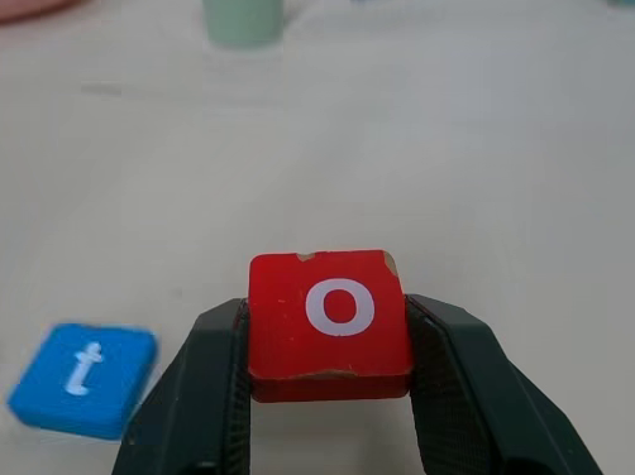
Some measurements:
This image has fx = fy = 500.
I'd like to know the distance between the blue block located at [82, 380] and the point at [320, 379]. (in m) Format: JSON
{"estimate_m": 0.073}
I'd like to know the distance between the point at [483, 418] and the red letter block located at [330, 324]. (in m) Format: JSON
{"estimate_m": 0.034}
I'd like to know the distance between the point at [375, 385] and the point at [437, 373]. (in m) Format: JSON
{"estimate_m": 0.014}
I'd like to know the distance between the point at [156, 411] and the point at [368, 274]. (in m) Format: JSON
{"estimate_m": 0.050}
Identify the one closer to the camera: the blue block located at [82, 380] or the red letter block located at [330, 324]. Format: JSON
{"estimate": "red letter block"}
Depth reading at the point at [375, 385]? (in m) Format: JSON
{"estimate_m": 0.087}
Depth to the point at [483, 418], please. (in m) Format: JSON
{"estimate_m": 0.064}
